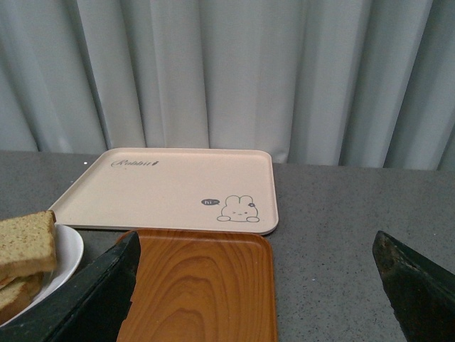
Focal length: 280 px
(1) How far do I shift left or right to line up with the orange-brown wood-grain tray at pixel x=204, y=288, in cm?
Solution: Roughly 3.7cm to the left for the orange-brown wood-grain tray at pixel x=204, y=288.
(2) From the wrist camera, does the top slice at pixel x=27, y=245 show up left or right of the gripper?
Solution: I'm going with left.
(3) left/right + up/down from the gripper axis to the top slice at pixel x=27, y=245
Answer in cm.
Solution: Aligning the claw with the top slice at pixel x=27, y=245 in the tool frame takes 25.0cm to the left and 17.3cm down.
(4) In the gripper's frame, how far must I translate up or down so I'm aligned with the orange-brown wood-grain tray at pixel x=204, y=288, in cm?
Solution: The TCP, moving up or down in the tool frame to center on the orange-brown wood-grain tray at pixel x=204, y=288, needs to go 22.5cm down.
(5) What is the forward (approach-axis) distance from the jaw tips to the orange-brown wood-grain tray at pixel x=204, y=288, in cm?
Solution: Approximately 15.4cm.
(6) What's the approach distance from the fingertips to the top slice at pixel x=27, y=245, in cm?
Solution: About 17.2cm.
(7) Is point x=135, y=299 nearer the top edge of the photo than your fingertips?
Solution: No.
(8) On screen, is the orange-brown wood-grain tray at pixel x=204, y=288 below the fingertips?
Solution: Yes.
